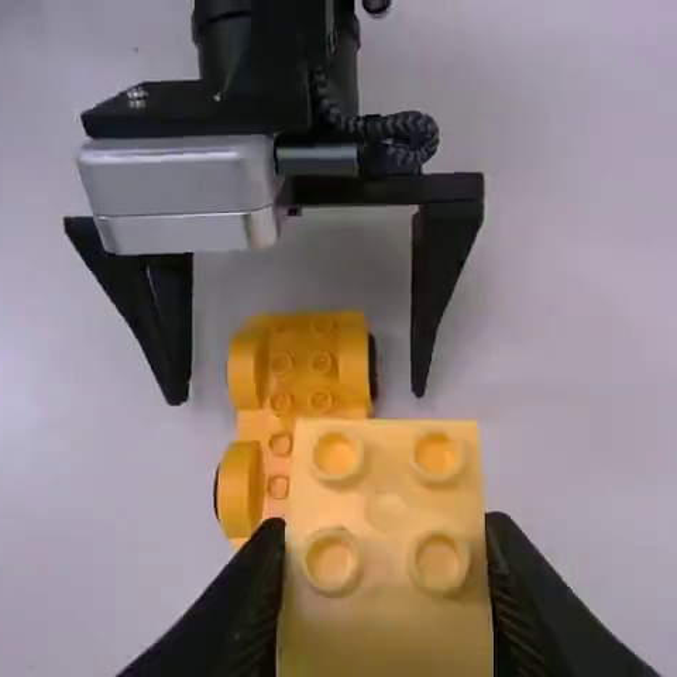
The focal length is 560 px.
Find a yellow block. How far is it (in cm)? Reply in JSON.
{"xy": [384, 588], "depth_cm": 8.5}
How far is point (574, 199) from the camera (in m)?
0.271
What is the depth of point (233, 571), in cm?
7.2
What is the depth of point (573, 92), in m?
0.294
